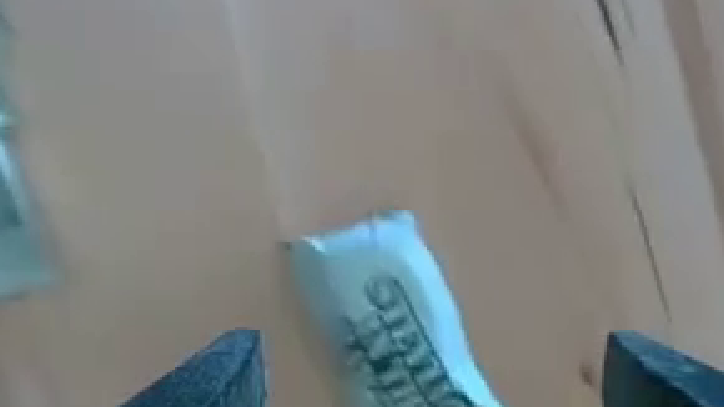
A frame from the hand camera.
[request] Can you tell how far the spot at pixel 131,103 is from the camera? In cm, please.
[reply] Around 16 centimeters
[request] Work out how far the spot at pixel 181,330 is from the camera's viewpoint. In cm, please.
[reply] Around 16 centimeters
[request] Need depth of the spot at pixel 665,270 from the camera. In cm, please.
[reply] Around 17 centimeters
[request] Looking at this photo, what's the depth of the spot at pixel 131,285? In cm, please.
[reply] Around 16 centimeters
[request] How far off is the spot at pixel 620,240 from whoever took this picture? In cm, please.
[reply] Around 17 centimeters
[request] Please report the distance between the lens and the spot at pixel 71,245. In cm, please.
[reply] Around 16 centimeters
[request] Compute the depth of the spot at pixel 171,186 in camera coordinates. In cm, please.
[reply] Around 16 centimeters
